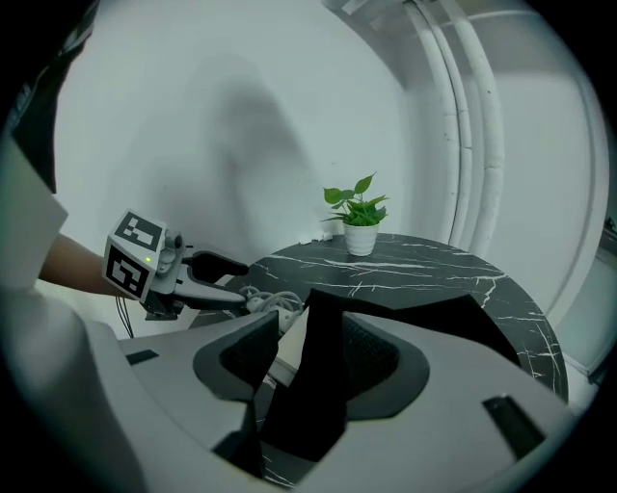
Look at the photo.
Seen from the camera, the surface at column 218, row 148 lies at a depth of 13.1 inches.
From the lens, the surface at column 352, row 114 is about 18.5 inches away.
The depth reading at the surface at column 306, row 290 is 12.3 inches.
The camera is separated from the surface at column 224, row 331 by 2.7 inches.
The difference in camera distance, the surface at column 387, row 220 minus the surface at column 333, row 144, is 10.6 inches.
